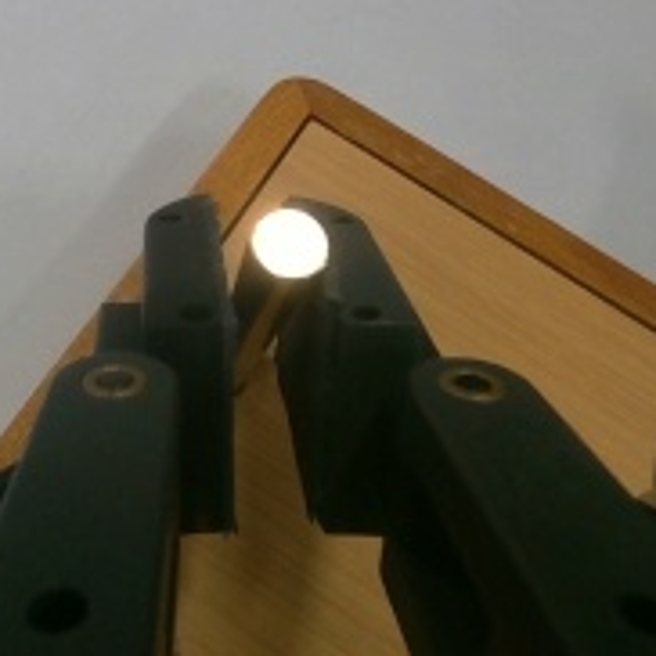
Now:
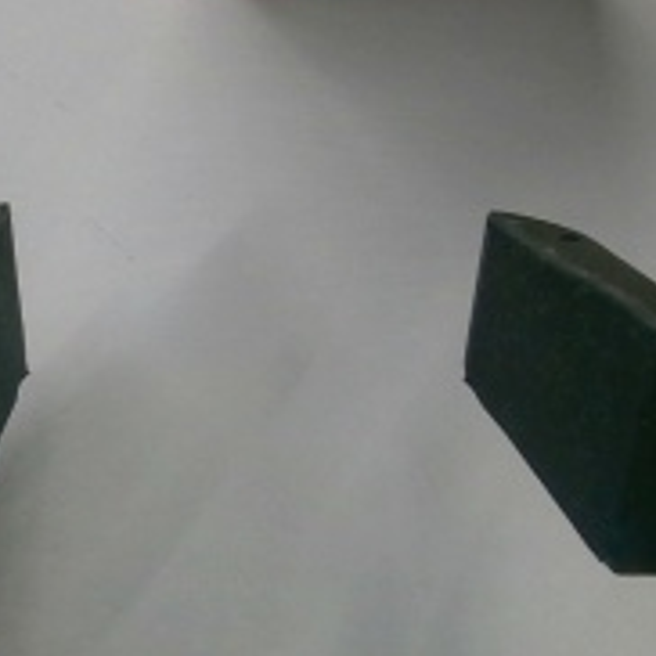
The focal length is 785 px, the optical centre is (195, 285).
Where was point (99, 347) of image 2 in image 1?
out of view
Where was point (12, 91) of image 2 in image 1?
out of view
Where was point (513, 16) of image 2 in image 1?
hidden
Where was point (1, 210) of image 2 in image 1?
on the gripper
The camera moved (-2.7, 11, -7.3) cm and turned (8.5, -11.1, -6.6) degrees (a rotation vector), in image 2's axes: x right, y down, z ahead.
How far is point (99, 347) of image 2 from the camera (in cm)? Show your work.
In image 1: out of view, so can't triangulate
Estimated depth ≈ 13.3 cm
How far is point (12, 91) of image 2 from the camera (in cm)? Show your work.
In image 1: out of view, so can't triangulate
Estimated depth ≈ 15.7 cm
